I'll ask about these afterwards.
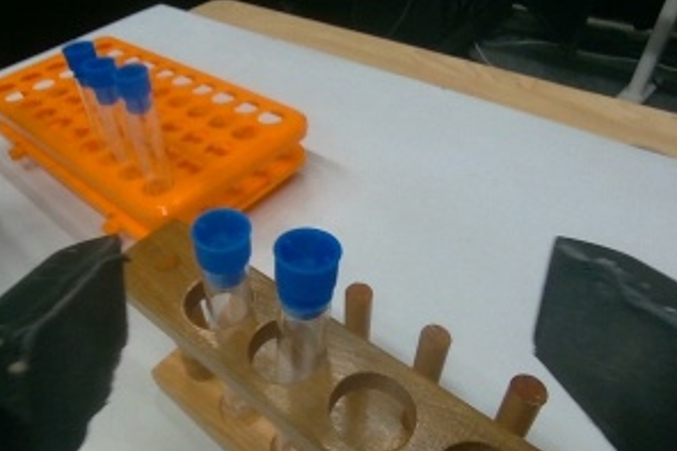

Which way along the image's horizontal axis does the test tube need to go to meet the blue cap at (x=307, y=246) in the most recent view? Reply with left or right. Right.
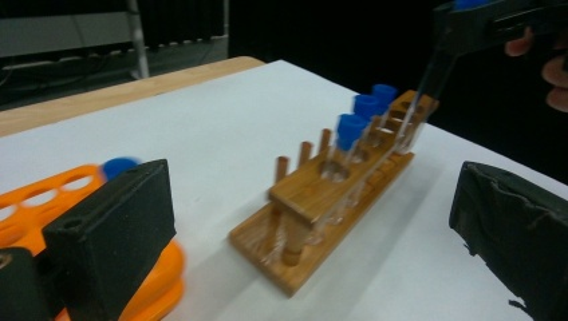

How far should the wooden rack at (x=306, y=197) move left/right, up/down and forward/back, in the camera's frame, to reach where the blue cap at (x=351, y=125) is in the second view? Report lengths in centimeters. Right: 2.7 centimeters, up: 4.3 centimeters, forward: 0.2 centimeters.
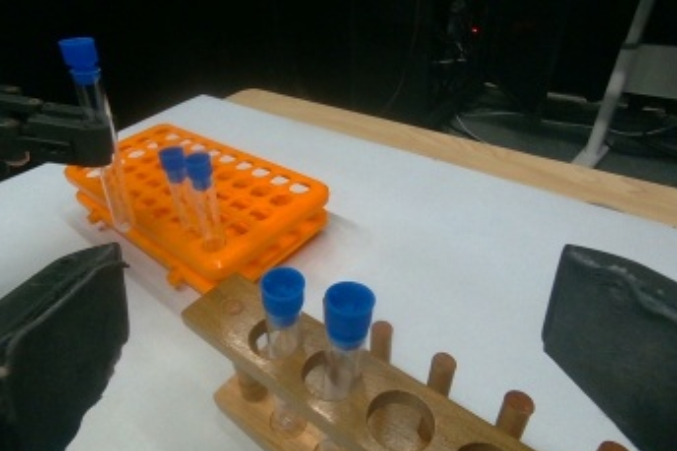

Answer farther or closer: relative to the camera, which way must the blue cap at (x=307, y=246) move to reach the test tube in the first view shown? Farther.
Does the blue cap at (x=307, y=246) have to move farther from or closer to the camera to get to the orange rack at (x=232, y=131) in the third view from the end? Farther.
